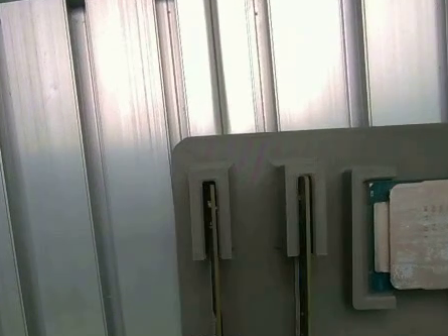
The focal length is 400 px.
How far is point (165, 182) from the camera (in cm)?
17.9
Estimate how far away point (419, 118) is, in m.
0.170
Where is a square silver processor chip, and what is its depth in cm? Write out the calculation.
Pixel: (437, 216)
Edges: (439, 180), (439, 289)
Size in pixels = 289 - 180 = 109 px
True size ≈ 4.3 cm
Distance = focal length × true size / size in pixels = 400 × 4.3 / 109 = 15.8 cm
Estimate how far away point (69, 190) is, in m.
0.183
